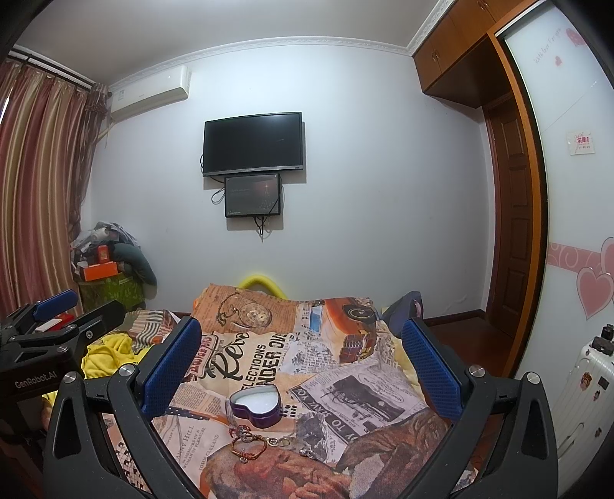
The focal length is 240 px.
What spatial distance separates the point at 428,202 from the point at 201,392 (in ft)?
6.103

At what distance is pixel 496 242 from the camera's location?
1549 mm

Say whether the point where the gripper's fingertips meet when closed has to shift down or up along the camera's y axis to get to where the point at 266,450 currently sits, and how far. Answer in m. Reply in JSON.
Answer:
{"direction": "down", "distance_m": 0.272}

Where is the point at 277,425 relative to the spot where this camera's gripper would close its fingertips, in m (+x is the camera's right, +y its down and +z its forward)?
(-0.040, 0.264, 0.206)

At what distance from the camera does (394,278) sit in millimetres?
1718

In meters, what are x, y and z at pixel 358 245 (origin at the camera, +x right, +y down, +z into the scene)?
(0.424, -0.061, 1.681)

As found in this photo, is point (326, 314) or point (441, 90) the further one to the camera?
point (441, 90)

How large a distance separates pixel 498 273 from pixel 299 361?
6.566ft

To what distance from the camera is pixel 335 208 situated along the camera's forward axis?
1.643 m

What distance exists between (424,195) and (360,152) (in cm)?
60.3

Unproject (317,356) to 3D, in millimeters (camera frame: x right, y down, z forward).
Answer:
(49, 273, 592)

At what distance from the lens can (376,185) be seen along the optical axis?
1.616 meters

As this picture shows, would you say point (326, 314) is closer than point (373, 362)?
No

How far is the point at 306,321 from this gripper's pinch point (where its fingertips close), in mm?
849

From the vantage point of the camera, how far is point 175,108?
1517mm

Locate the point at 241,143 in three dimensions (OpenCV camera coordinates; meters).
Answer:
(-0.403, -0.775, 1.504)

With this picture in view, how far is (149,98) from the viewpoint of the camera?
1.384m

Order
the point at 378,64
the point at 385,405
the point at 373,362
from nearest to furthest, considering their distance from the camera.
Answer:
the point at 385,405 → the point at 373,362 → the point at 378,64

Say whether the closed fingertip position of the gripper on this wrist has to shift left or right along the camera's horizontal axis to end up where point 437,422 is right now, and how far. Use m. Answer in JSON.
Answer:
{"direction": "right", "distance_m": 0.246}

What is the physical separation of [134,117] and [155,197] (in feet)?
2.898

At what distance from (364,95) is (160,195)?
71.13 inches

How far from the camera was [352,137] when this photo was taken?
1.565 metres

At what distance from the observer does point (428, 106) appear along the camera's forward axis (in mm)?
1505

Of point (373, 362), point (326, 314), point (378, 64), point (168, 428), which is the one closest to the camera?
point (168, 428)

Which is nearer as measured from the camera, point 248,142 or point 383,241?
point 248,142

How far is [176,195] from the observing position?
5.338 ft

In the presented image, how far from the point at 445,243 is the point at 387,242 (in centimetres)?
53.8
